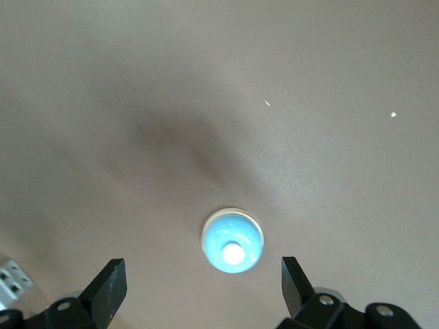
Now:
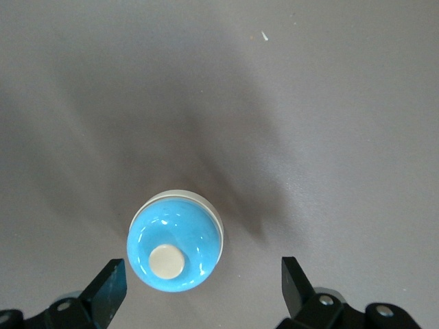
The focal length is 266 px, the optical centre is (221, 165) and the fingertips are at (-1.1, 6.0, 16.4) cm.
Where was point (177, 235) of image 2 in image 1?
[235, 237]
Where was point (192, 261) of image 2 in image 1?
[247, 251]
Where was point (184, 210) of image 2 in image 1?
[234, 220]
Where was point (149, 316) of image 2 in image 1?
[221, 293]
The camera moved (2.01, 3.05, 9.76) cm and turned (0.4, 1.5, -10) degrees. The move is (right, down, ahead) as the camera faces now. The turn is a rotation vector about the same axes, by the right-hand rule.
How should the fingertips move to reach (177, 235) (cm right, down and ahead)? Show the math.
Match in image 1: (235, 237)
Lens distortion: small
Corrected for the turn = (235, 237) rotated by (-0.4, -1.5, 10) degrees = (215, 240)
Parallax in x = 215 - 177 = 38 px
Pixels from centre = 215 - 221 = -6 px
Depth = (focal length * move right - pixels from centre * move ahead) / parallax = (266 * 2.01 - (-6) * 9.76) / 38 = (534.66 - (-58.56)) / 38 = 593.22 / 38 = 15.6 cm
Right of the camera = (x - centre x) * depth / focal length = (177 - 221) * 15.6 / 266 = -2.6 cm
Down from the camera = (y - centre y) * depth / focal length = (235 - 165) * 15.6 / 266 = 4.1 cm
From the fingertips = (right, down, depth) - fingertips = (-2.6, 4.1, 15.6) - (-1.1, 6.0, 16.4) = (-1.5, -1.9, -0.8) cm
Between the fingers? no
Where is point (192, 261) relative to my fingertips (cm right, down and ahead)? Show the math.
Match in image 1: (247, 251)
Lens distortion: small
Corrected for the turn = (247, 251) rotated by (-0.4, -1.5, 10) degrees = (225, 256)
Parallax in x = 225 - 192 = 33 px
Pixels from centre = 225 - 221 = 4 px
Depth = (focal length * move right - pixels from centre * move ahead) / parallax = (266 * 2.01 - 4 * 9.76) / 33 = (534.66 - 39.04) / 33 = 495.62 / 33 = 15.0 cm
Right of the camera = (x - centre x) * depth / focal length = (192 - 221) * 15.0 / 266 = -1.6 cm
Down from the camera = (y - centre y) * depth / focal length = (261 - 165) * 15.0 / 266 = 5.4 cm
From the fingertips = (right, down, depth) - fingertips = (-1.6, 5.4, 15.0) - (-1.1, 6.0, 16.4) = (-0.5, -0.6, -1.4) cm
Between the fingers? yes
